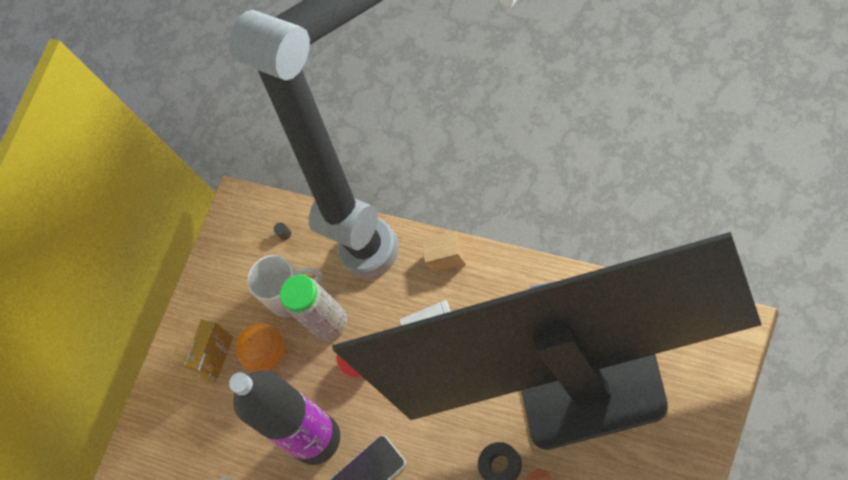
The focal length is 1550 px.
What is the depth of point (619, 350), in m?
2.307
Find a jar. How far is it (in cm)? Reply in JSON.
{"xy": [313, 307], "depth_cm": 249.1}
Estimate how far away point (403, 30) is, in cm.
364.4
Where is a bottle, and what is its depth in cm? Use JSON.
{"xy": [285, 416], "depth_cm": 234.0}
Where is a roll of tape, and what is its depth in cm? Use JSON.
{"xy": [494, 453], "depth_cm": 242.1}
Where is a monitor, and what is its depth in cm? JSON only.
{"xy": [566, 343], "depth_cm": 217.5}
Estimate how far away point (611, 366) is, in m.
2.427
